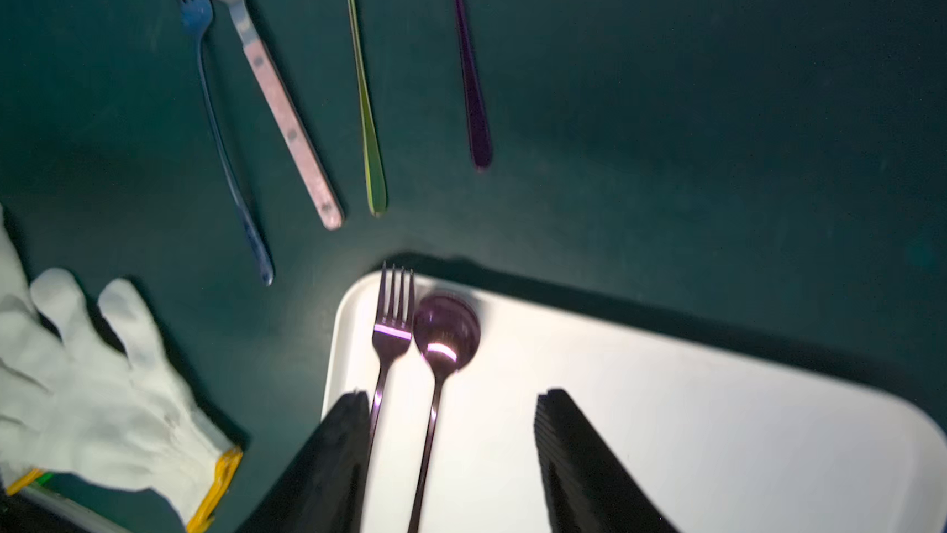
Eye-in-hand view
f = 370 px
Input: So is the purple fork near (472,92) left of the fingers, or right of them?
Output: right
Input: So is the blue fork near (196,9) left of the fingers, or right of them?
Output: left
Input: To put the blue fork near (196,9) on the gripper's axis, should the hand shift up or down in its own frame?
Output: up
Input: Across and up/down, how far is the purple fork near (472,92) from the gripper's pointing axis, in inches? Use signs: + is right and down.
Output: [0.4, -1.9]
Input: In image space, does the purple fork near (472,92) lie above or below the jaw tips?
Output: above
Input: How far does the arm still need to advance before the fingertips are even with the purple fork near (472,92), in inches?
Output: 6.3
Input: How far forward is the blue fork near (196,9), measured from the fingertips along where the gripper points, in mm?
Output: 206
